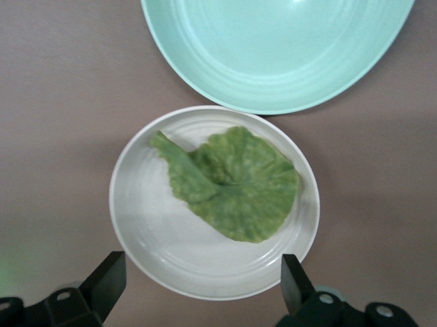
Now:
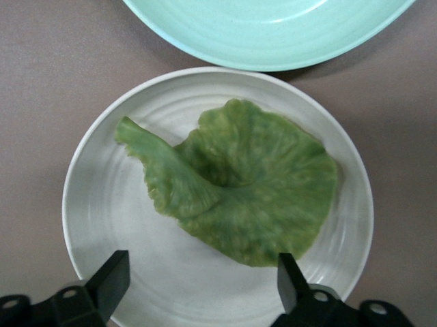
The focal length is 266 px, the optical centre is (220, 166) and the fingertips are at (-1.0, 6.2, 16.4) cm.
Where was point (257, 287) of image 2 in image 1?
[237, 255]
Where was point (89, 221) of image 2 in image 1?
[127, 196]
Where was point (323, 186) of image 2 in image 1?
[289, 192]
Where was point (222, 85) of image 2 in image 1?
[227, 116]
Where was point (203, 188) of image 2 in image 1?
[206, 184]
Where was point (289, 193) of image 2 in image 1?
[265, 194]
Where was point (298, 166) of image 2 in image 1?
[274, 176]
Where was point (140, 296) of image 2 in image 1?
[156, 252]
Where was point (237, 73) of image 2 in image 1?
[237, 112]
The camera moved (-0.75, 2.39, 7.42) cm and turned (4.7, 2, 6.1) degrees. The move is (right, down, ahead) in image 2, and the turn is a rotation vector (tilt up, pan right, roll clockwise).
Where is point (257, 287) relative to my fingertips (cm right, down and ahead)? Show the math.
Match in image 1: (237, 255)
Lens distortion: small
With the camera's turn undone = (237, 255) rotated by (-4.7, -2, -6.1) degrees = (239, 278)
Shift in x = 239 - 257 = -18 px
Pixels from centre = 239 - 220 = 19 px
Depth = (focal length · move right - pixels from centre · move ahead) / shift = (266 · (-0.75) - 19 · 7.42) / (-18) = (-199.5 - 140.98) / (-18) = -340.48 / (-18) = 18.9 cm
Right of the camera = (x - centre x) · depth / focal length = (257 - 220) · 18.9 / 266 = 2.6 cm
Down from the camera = (y - centre y) · depth / focal length = (287 - 166) · 18.9 / 266 = 8.6 cm
Offset = (right, down, depth) - fingertips = (2.6, 8.6, 18.9) - (-1.0, 6.2, 16.4) = (3.6, 2.4, 2.5) cm
Would the fingertips close on that exact spot? no
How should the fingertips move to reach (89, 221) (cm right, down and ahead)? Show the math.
Match in image 1: (127, 196)
Lens distortion: small
With the camera's turn undone = (127, 196) rotated by (-4.7, -2, -6.1) degrees = (120, 229)
Shift in x = 120 - 89 = 31 px
Pixels from centre = 120 - 220 = -100 px
Depth = (focal length · move right - pixels from centre · move ahead) / shift = (266 · (-0.75) - (-100) · 7.42) / 31 = (-199.5 - (-742)) / 31 = 542.5 / 31 = 17.5 cm
Right of the camera = (x - centre x) · depth / focal length = (89 - 220) · 17.5 / 266 = -8.6 cm
Down from the camera = (y - centre y) · depth / focal length = (221 - 166) · 17.5 / 266 = 3.6 cm
Offset = (right, down, depth) - fingertips = (-8.6, 3.6, 17.5) - (-1.0, 6.2, 16.4) = (-7.6, -2.6, 1.1) cm
Would the fingertips close on that exact spot? no
